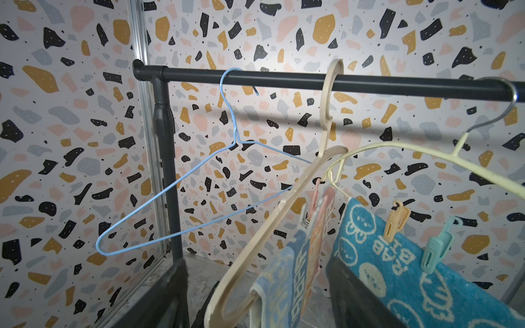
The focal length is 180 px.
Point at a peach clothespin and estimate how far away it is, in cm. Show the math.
Pixel: (400, 214)
Edges: (389, 242), (403, 204)
Size in the image = sqrt((403 - 389)**2 + (242 - 204)**2) = 40 px
True size ~ 6.3 cm
Distance from the camera = focal length * true size / size in the image = 180 * 6.3 / 40 = 28.4 cm
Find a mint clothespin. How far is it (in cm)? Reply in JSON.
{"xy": [440, 244], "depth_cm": 23.1}
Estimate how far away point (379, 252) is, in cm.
30.0
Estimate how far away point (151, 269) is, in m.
0.79
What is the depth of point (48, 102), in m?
0.45
